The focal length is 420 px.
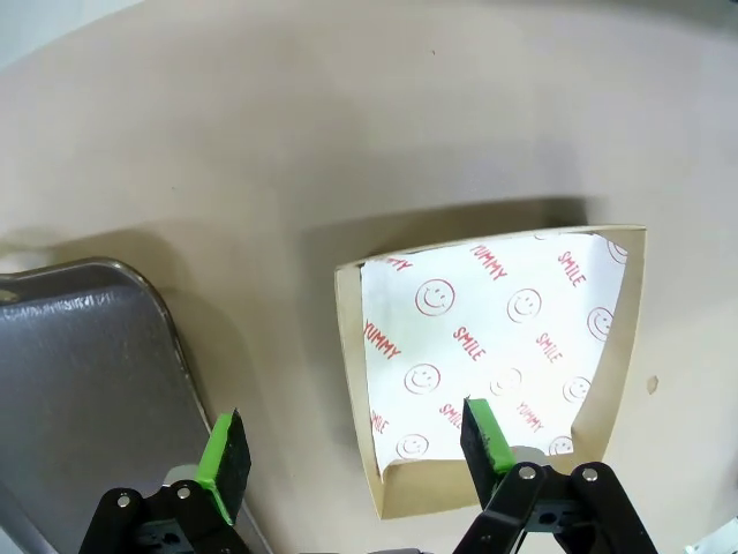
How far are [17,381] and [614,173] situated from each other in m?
0.346

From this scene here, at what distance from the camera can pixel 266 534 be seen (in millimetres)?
240

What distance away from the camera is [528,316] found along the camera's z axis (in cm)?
18.9

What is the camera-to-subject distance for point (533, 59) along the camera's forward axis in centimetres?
14.7

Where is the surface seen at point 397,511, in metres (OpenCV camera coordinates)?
(0.015, 0.121, 0.197)

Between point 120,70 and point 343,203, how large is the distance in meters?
0.113

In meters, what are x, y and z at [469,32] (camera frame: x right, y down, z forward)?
(0.040, -0.099, 0.142)

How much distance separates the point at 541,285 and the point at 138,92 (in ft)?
0.642

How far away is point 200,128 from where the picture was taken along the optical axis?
150 mm

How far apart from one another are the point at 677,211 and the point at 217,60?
0.229m

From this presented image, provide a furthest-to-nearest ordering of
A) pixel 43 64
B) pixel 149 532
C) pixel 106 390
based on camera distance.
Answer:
pixel 106 390
pixel 43 64
pixel 149 532

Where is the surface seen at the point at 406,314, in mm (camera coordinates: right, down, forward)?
(17, 14, 184)

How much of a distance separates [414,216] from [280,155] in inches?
2.33

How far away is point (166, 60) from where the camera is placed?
138 mm

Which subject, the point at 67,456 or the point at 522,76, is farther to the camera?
the point at 67,456

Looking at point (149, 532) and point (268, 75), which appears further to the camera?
point (268, 75)

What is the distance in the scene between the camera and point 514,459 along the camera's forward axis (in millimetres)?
102

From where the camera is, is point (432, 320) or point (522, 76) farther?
point (432, 320)

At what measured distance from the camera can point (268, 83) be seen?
145mm

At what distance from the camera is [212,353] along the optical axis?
0.186 m

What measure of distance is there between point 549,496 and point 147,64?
20.2 cm

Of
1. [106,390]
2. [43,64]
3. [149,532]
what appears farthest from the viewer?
[106,390]

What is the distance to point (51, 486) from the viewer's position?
0.716ft
